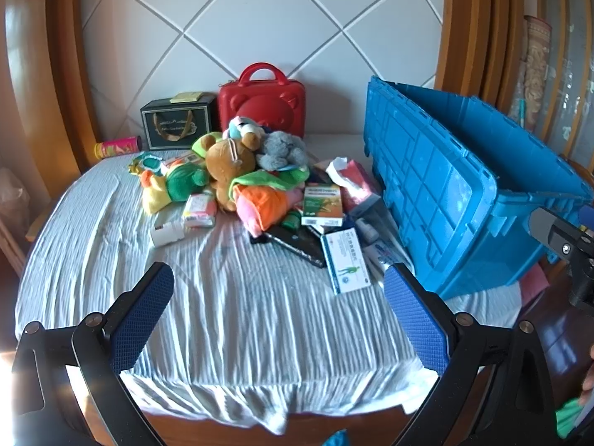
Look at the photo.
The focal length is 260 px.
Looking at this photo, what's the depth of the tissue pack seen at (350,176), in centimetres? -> 61.4 centimetres.
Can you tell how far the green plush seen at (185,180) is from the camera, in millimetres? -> 605 millimetres.
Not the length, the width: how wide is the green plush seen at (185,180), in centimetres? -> 7.9 centimetres.
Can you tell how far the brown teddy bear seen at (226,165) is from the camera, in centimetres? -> 56.9 centimetres.
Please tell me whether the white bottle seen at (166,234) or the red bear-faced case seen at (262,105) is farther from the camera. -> The red bear-faced case.
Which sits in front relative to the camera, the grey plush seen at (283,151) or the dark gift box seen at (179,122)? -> The grey plush.
